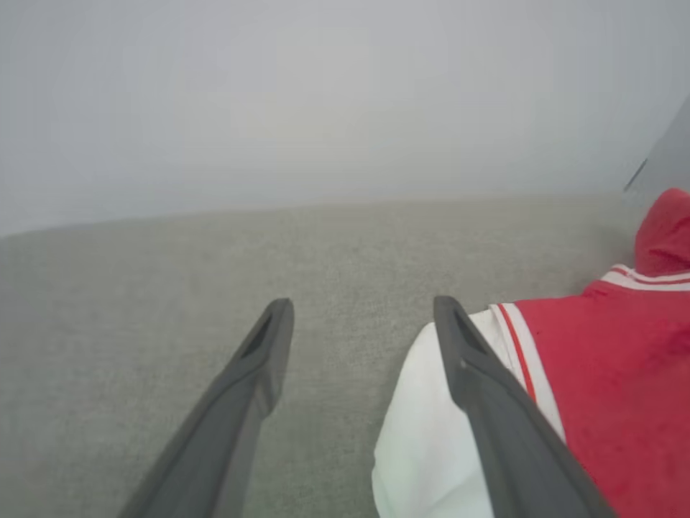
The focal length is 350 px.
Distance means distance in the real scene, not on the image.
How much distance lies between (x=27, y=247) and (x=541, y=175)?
0.625m

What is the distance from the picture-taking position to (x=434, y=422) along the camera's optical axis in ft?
0.615

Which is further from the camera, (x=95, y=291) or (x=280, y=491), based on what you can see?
(x=95, y=291)

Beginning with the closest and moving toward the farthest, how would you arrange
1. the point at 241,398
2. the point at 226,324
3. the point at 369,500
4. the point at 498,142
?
the point at 241,398
the point at 369,500
the point at 226,324
the point at 498,142

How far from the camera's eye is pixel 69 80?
363 mm

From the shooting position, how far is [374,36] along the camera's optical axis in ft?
1.189

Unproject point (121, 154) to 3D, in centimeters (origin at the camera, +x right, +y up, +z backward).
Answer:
(-27.1, 12.7, -43.4)

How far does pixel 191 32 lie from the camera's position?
34.5 cm

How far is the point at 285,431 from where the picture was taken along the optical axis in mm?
189

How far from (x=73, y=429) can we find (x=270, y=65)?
0.357 metres

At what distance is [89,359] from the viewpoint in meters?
0.217

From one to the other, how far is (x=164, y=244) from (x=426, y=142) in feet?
1.132

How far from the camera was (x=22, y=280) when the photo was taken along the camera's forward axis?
25.9cm

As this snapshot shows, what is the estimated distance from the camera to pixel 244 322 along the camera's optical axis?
0.757ft

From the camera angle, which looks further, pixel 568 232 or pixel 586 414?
pixel 568 232

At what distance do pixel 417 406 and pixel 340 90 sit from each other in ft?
1.150

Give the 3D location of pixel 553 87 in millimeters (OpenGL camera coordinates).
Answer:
(265, 219, -423)

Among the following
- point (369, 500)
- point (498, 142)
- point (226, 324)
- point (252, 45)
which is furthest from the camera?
point (498, 142)

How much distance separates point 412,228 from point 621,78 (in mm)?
391

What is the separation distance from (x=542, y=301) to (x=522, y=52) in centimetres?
31.6

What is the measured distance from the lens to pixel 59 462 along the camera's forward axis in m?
0.182

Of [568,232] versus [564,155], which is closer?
[568,232]

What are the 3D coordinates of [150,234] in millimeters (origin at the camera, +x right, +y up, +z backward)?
(-154, 20, -287)
